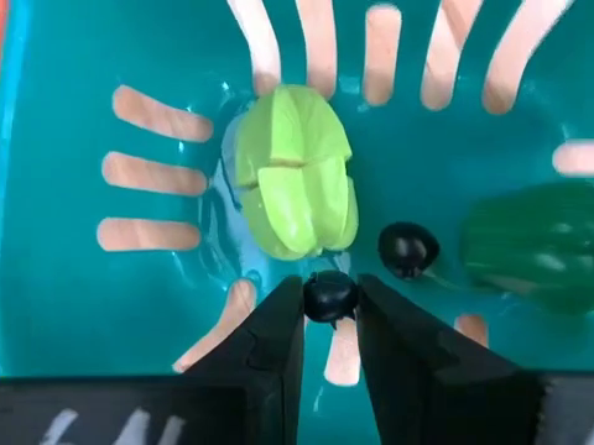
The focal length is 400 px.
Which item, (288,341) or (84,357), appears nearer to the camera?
(288,341)

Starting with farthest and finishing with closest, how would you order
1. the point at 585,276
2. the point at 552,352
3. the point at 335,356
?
1. the point at 335,356
2. the point at 552,352
3. the point at 585,276

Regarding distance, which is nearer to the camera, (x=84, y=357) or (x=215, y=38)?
(x=84, y=357)

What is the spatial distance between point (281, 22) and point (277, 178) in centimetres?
6.6

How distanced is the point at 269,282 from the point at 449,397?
0.142m

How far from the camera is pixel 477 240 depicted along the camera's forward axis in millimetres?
150

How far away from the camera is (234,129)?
0.193 metres

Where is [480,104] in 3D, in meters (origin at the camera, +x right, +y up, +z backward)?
(0.079, 0.051, -0.172)

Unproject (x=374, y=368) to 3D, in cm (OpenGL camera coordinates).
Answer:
(1.7, -3.2, -8.7)

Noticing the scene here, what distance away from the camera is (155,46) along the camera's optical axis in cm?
15.6

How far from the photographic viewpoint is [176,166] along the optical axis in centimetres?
19.3

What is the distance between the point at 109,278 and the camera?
0.506 feet

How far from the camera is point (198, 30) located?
0.520ft

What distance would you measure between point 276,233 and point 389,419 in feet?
0.250

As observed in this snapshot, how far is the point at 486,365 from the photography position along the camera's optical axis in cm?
6.1

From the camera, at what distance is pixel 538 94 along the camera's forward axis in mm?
163

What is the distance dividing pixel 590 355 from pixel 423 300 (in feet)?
0.202

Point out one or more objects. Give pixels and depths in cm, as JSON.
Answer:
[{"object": "light green segmented toy vegetable", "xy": [295, 172], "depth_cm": 14.3}, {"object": "dark green toy pepper", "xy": [547, 241], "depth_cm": 13.3}]
